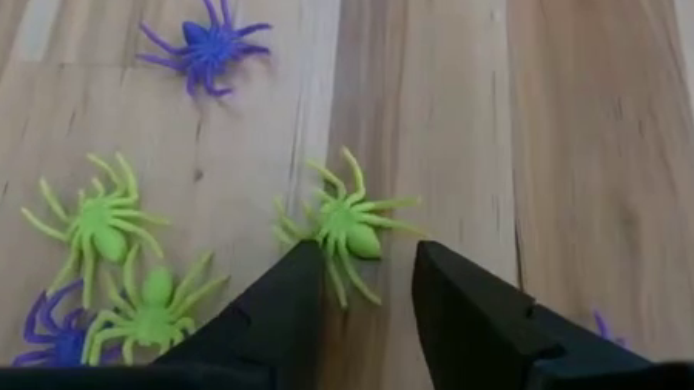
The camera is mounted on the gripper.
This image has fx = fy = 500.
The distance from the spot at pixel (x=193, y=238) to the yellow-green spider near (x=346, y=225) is 3.5 centimetres.
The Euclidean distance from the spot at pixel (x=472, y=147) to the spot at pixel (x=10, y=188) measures 11.2 centimetres.
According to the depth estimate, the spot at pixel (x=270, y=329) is 6.7 centimetres from the camera.
